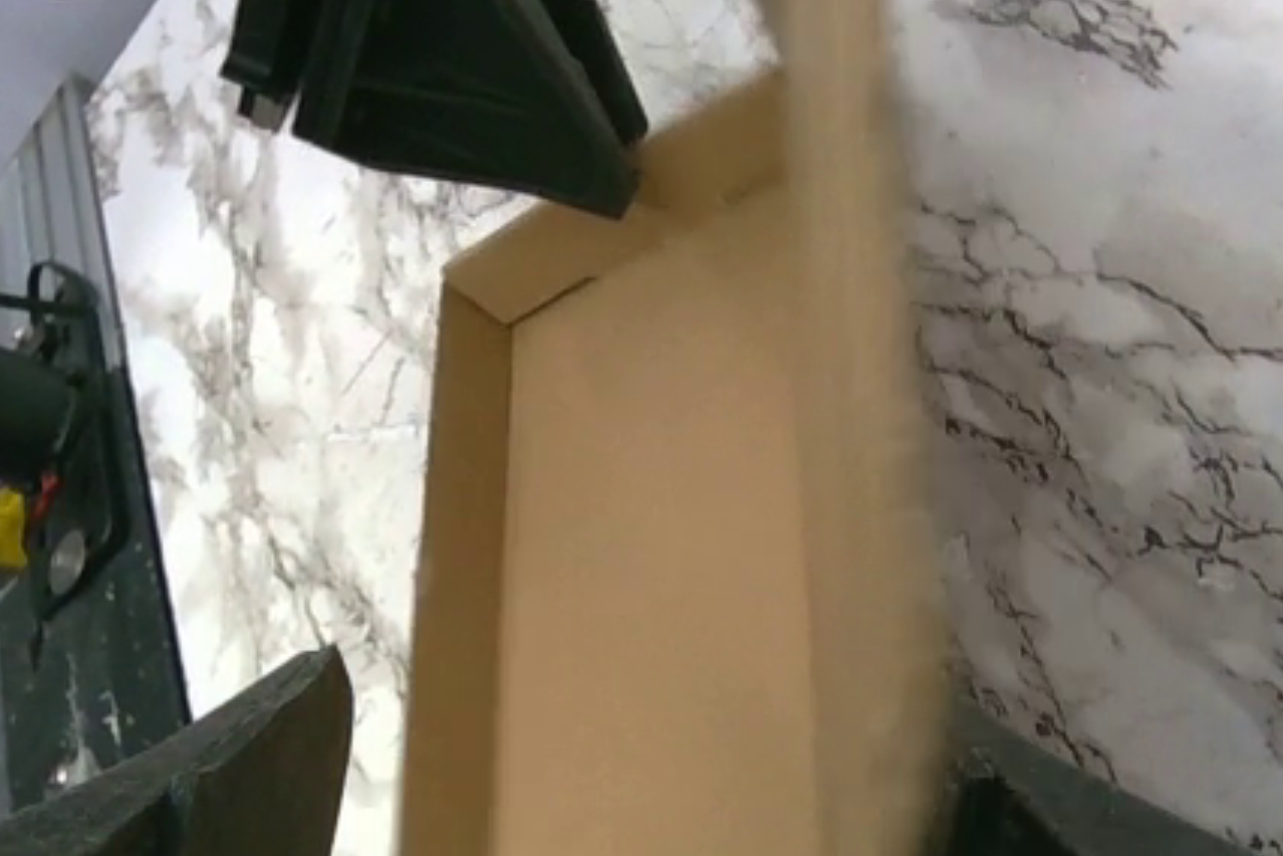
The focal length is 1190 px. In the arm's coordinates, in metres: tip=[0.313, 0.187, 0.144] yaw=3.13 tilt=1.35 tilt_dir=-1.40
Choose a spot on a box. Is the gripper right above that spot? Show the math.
Box: at (682, 685)
Where the gripper would land: (1000, 803)
Offset right in the image ~ -0.078 m
Offset up in the image ~ 0.039 m
Image right, in the arm's axes = (cos(yaw), sin(yaw)) = (cos(3.13), sin(3.13)) = (-1.000, 0.012)
Image up, in the arm's axes = (-sin(yaw), cos(yaw)) = (-0.012, -1.000)
Move = offset right * image right + offset up * image up = -0.078 * (-1.000, 0.012) + 0.039 * (-0.012, -1.000) = (0.078, -0.040) m
New position = tip + move = (0.313, 0.187) + (0.078, -0.040) = (0.391, 0.147) m
Distance to move = sqrt(0.078**2 + (-0.040)**2) = 0.088 m
Lined up (within 0.02 m)? 0.088 >= 0.02, so no
